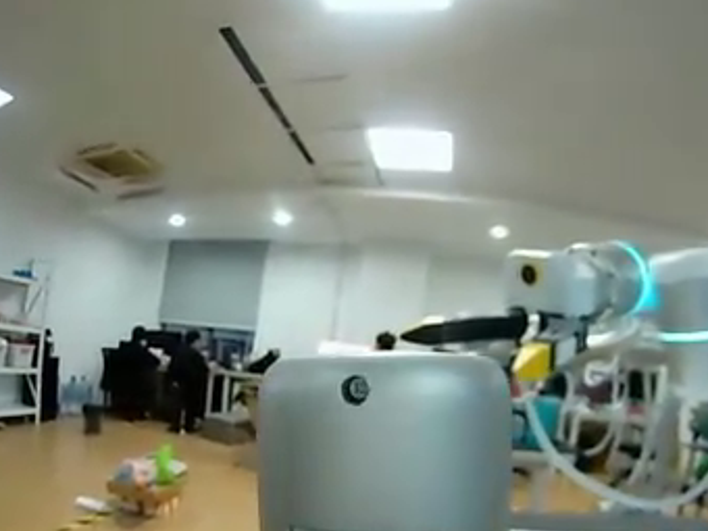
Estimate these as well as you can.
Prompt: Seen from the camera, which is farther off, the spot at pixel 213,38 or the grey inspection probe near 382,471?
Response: The spot at pixel 213,38 lies farther out.

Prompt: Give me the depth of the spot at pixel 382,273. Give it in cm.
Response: I'd say 527.5 cm.

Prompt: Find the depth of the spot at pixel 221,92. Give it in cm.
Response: It's roughly 274.0 cm from the lens.

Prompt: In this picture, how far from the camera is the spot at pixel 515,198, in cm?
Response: About 382.4 cm from the camera.

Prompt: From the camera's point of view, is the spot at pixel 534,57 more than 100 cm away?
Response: yes

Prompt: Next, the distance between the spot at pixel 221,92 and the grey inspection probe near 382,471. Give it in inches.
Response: roughly 121.2 in

